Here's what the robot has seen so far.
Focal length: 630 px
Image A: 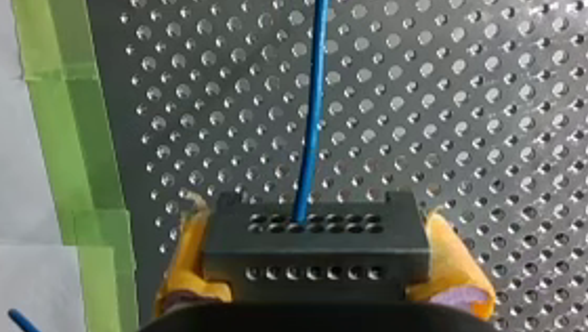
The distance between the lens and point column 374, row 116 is 409 mm.
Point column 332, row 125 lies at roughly 413 mm from the camera.
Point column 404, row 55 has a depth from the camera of 397 mm.
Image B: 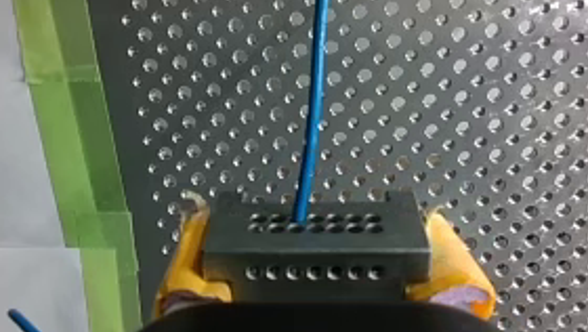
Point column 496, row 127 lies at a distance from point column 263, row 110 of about 152 mm.
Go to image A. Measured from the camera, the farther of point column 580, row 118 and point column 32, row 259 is point column 32, row 259.
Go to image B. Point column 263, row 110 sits 417 mm from the camera.
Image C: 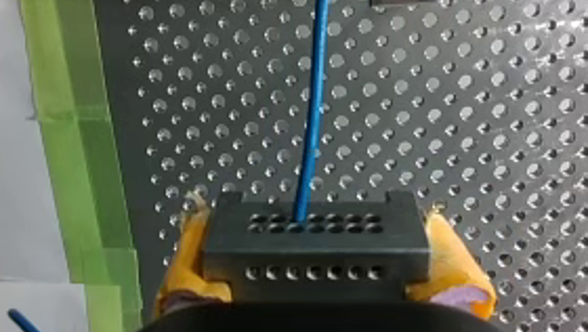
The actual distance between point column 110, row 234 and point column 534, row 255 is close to 291 mm.
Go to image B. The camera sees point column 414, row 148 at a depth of 417 mm.
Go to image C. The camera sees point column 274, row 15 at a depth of 398 mm.
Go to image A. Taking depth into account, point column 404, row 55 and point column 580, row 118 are 118 mm apart.
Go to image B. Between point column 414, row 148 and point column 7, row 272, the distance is 310 mm.
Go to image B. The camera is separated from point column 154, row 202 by 444 mm.
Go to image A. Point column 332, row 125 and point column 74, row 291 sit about 228 mm from each other.
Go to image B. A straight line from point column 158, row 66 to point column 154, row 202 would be 96 mm long.
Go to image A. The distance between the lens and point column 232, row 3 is 399 mm.
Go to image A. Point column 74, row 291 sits 470 mm from the camera.
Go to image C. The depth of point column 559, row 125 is 394 mm.
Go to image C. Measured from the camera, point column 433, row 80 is 401 mm away.
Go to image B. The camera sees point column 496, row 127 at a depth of 408 mm.
